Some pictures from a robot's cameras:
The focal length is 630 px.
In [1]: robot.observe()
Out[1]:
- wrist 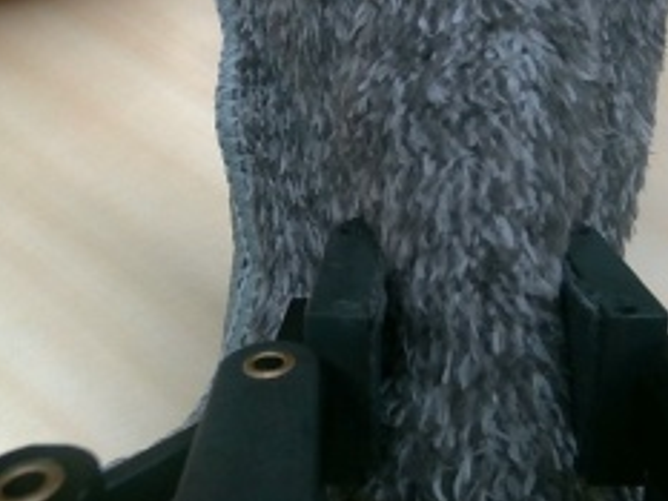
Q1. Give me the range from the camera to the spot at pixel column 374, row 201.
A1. 8.6 centimeters

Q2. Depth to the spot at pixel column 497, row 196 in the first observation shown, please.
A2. 7.6 centimeters

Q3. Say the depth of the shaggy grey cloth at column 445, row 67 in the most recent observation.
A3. 8.0 centimeters

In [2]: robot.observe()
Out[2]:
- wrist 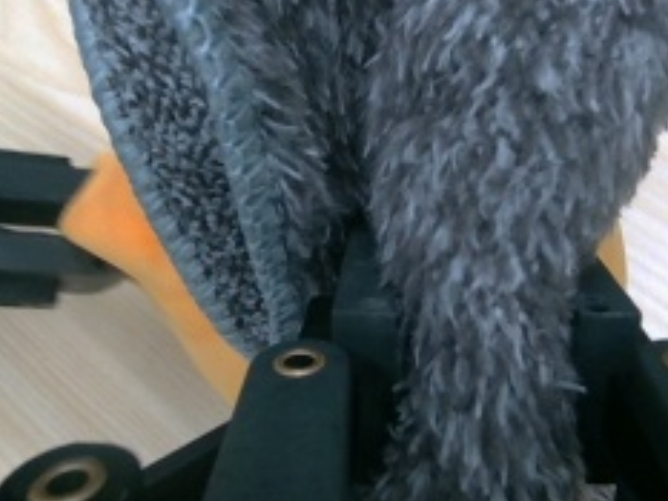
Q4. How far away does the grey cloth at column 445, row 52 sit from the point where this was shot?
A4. 7.3 centimeters

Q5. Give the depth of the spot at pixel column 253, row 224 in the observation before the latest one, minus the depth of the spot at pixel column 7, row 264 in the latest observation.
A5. -4.6 centimeters

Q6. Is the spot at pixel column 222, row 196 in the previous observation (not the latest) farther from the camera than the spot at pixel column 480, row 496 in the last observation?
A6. yes

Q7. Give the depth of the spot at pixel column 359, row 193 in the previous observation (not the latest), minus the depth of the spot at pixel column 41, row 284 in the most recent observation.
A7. -6.7 centimeters

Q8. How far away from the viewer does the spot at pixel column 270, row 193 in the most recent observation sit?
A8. 8.8 centimeters

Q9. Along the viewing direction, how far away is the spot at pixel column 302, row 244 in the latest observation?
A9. 9.2 centimeters

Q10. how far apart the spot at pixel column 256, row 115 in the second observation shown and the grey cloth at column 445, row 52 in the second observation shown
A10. 2.6 centimeters

